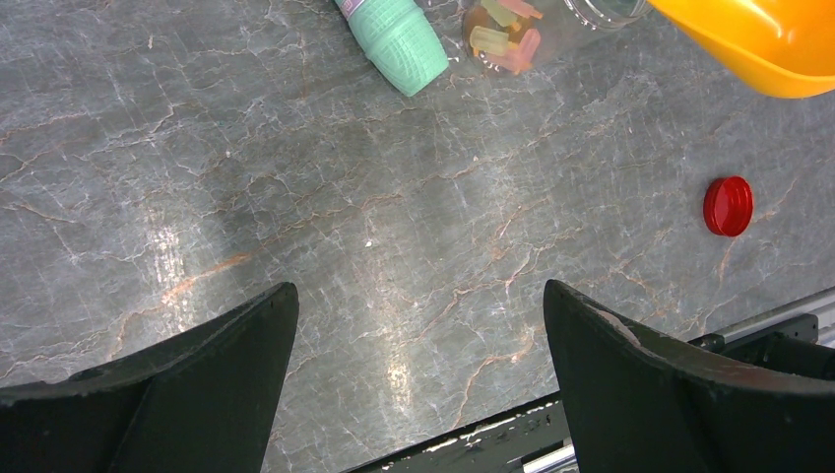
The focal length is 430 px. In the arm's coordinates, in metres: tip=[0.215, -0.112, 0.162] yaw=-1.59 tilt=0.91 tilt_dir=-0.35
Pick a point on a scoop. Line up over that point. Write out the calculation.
Scoop: at (769, 36)
Where the gripper would land: (332, 257)
Offset right in the picture ≈ 0.197 m
Offset up in the picture ≈ 0.119 m
Picture right, in the arm's axes = (cos(yaw), sin(yaw)) = (cos(-1.59), sin(-1.59)) = (-0.019, -1.000)
Picture up, in the arm's axes = (-sin(yaw), cos(yaw)) = (1.000, -0.019)
Move = offset right × picture right + offset up × picture up = 0.197 × (-0.019, -1.000) + 0.119 × (1.000, -0.019) = (0.115, -0.199) m
Target = tip + move = (0.215, -0.112) + (0.115, -0.199) = (0.330, -0.311) m
Length of the move = √(0.115² + (-0.199)²) = 0.230 m
Lined up before moving (within 0.02 m)? 0.230 ≥ 0.02, so no
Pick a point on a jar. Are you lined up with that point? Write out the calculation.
Jar: at (520, 32)
Where the gripper would land: (332, 257)
Offset right in the picture ≈ 0.120 m
Offset up in the picture ≈ 0.152 m
Picture right, in the arm's axes = (cos(yaw), sin(yaw)) = (cos(-1.59), sin(-1.59)) = (-0.019, -1.000)
Picture up, in the arm's axes = (-sin(yaw), cos(yaw)) = (1.000, -0.019)
Move = offset right × picture right + offset up × picture up = 0.120 × (-0.019, -1.000) + 0.152 × (1.000, -0.019) = (0.150, -0.123) m
Target = tip + move = (0.215, -0.112) + (0.150, -0.123) = (0.365, -0.235) m
Length of the move = √(0.150² + (-0.123)²) = 0.194 m
Lined up (within 0.02 m)? 0.194 ≥ 0.02, so no
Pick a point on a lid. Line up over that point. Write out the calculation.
Lid: at (729, 197)
Where the gripper would land: (332, 257)
Offset right in the picture ≈ 0.415 m
Offset up in the picture ≈ 0.047 m
Picture right, in the arm's axes = (cos(yaw), sin(yaw)) = (cos(-1.59), sin(-1.59)) = (-0.019, -1.000)
Picture up, in the arm's axes = (-sin(yaw), cos(yaw)) = (1.000, -0.019)
Move = offset right × picture right + offset up × picture up = 0.415 × (-0.019, -1.000) + 0.047 × (1.000, -0.019) = (0.039, -0.416) m
Target = tip + move = (0.215, -0.112) + (0.039, -0.416) = (0.254, -0.528) m
Length of the move = √(0.039² + (-0.416)²) = 0.418 m
Lined up before moving (within 0.02 m)? 0.418 ≥ 0.02, so no
